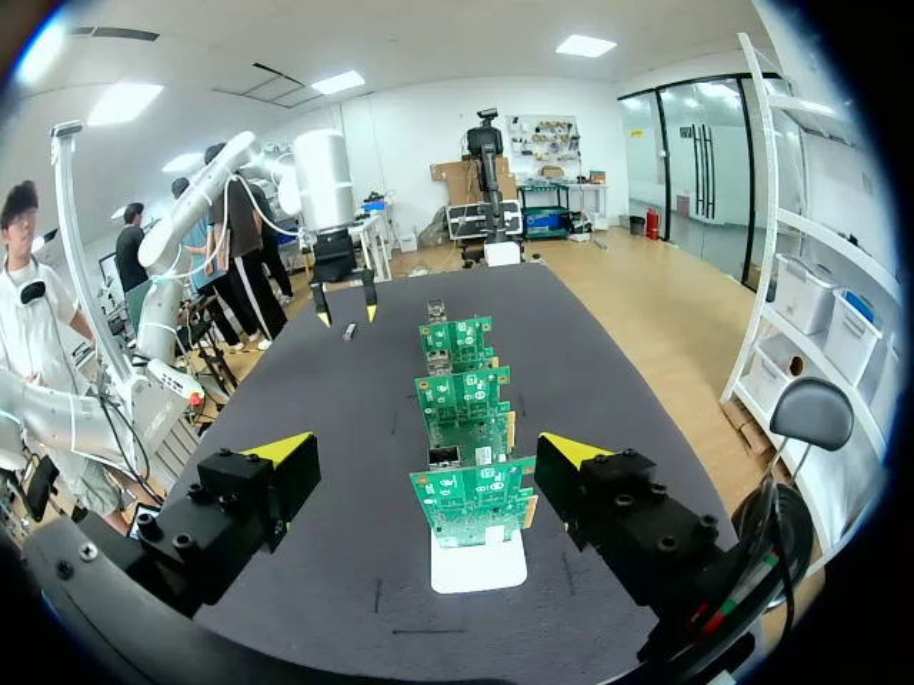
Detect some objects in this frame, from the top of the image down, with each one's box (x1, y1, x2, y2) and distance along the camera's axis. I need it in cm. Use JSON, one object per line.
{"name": "white pegboard", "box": [503, 114, 581, 180], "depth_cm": 332.6}
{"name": "cardboard box", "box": [431, 157, 518, 206], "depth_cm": 316.8}
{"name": "red fire extinguisher", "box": [646, 208, 660, 240], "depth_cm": 317.8}
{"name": "blue storage bin", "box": [527, 214, 561, 228], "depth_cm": 352.6}
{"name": "green circuit board", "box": [420, 317, 494, 374], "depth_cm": 27.8}
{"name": "green circuit board", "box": [416, 367, 510, 438], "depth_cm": 21.1}
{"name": "green circuit board", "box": [411, 457, 537, 547], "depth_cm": 15.4}

